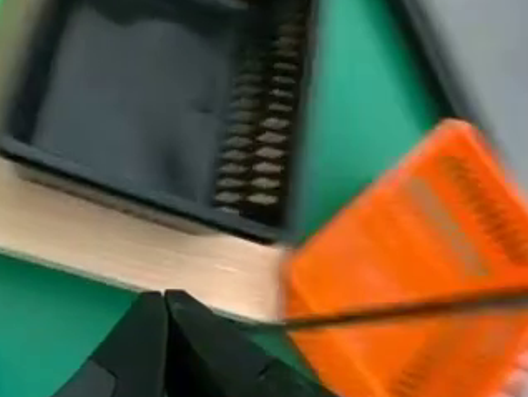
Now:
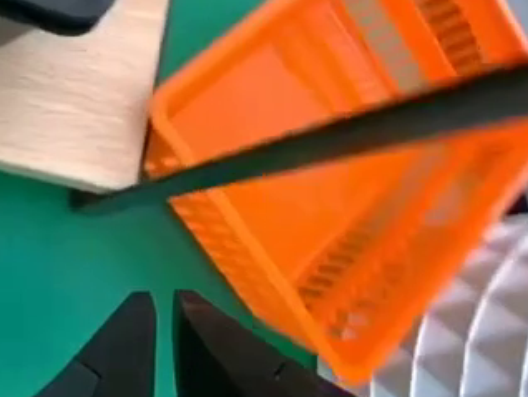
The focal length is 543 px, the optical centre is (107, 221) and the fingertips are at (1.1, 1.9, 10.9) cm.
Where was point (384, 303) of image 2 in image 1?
out of view
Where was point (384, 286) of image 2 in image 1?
[448, 396]
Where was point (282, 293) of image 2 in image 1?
[378, 396]
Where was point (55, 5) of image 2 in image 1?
[250, 230]
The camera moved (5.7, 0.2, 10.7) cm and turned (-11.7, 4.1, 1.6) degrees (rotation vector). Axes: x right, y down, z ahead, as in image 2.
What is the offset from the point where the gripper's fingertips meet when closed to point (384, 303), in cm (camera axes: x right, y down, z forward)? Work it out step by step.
Match in image 1: out of view, so can't triangulate
Estimated depth ≈ 18.2 cm
Right of the camera = (x - centre x) × depth / focal length = (384 - 107) × 18.2 / 543 = 9.3 cm
Down from the camera = (y - centre y) × depth / focal length = (303 - 221) × 18.2 / 543 = 2.7 cm
From the fingertips = (right, down, depth) - fingertips = (9.3, 2.7, 18.2) - (1.1, 1.9, 10.9) = (8.2, 0.8, 7.3) cm
If I closed now, would that point be between the fingertips? no
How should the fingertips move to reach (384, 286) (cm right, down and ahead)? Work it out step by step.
Match in image 1: (448, 396)
Lens distortion: small, but the point shifts too little to triangulate reliably
Estimated depth ≈ 19.0 cm
Right of the camera = (x - centre x) × depth / focal length = (384 - 107) × 19.0 / 543 = 9.7 cm
Down from the camera = (y - centre y) × depth / focal length = (286 - 221) × 19.0 / 543 = 2.3 cm
From the fingertips = (right, down, depth) - fingertips = (9.7, 2.3, 19.0) - (1.1, 1.9, 10.9) = (8.6, 0.4, 8.1) cm
If I closed now, would that point be between the fingertips? no
